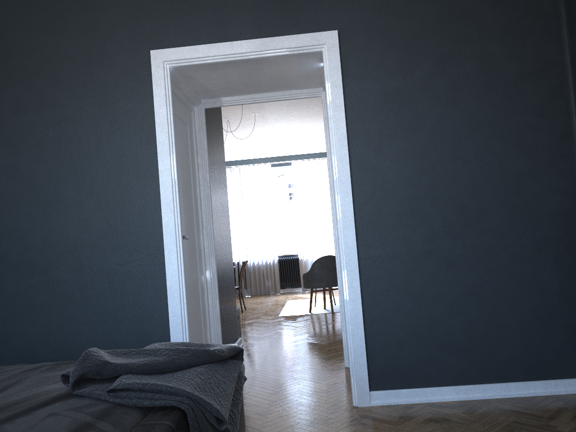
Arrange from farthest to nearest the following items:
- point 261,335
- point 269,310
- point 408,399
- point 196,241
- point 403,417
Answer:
point 269,310 → point 261,335 → point 196,241 → point 408,399 → point 403,417

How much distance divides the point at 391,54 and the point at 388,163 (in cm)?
67

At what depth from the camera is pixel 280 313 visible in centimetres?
737

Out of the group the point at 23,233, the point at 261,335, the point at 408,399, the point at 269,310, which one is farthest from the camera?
the point at 269,310

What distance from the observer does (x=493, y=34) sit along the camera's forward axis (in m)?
3.02

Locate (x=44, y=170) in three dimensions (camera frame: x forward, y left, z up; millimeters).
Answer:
(3172, 1551, 339)

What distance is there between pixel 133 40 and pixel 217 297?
200 cm

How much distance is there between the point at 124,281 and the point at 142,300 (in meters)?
0.16

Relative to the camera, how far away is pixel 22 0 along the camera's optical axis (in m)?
3.23

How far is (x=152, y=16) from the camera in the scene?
10.4ft

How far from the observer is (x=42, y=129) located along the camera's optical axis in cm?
318

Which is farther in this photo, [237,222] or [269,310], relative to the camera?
[237,222]

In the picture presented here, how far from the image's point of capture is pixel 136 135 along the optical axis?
314 centimetres

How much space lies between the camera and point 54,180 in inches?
125

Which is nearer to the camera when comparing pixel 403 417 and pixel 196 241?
pixel 403 417

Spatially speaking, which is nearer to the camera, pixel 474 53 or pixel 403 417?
pixel 403 417

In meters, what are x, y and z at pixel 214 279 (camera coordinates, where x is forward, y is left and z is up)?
(4.02, 0.59, -0.45)

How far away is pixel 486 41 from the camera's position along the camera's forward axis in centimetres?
302

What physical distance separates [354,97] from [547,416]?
2059 mm

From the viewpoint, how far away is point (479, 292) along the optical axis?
2.97 metres

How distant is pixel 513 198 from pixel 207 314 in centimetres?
236

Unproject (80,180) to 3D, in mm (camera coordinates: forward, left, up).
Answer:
(3154, 1314, 276)

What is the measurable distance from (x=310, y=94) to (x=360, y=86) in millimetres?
1018
